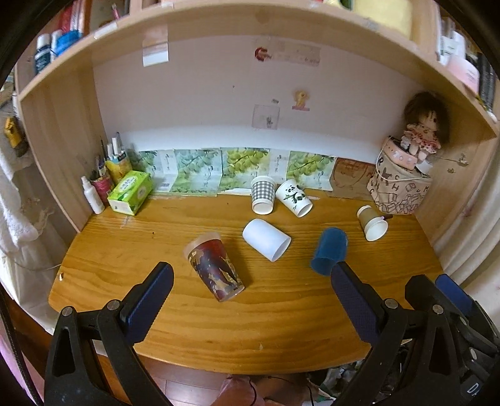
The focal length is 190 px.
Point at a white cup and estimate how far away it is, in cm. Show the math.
Location: (262, 237)
Opposite edges: (256, 250), (274, 227)
Apparent size = √((274 - 256)² + (250 - 227)²) = 29 px
Real size ≈ 6.1 cm
Distance = focal length × real size / apparent size = 190 × 6.1 / 29 = 40.0 cm
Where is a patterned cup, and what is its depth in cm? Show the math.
Location: (262, 185)
Opposite edges: (263, 175), (263, 214)
Apparent size = 214 - 175 = 39 px
Real size ≈ 10.1 cm
Distance = focal length × real size / apparent size = 190 × 10.1 / 39 = 49.2 cm
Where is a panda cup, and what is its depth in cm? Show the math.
Location: (290, 195)
Opposite edges: (282, 184), (306, 214)
Apparent size = √((306 - 282)² + (214 - 184)²) = 38 px
Real size ≈ 10.1 cm
Distance = focal length × real size / apparent size = 190 × 10.1 / 38 = 50.5 cm
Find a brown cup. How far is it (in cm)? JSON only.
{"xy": [205, 253], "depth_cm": 32.3}
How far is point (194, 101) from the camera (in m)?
0.446
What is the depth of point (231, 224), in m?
0.470
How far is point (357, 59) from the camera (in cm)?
33.0
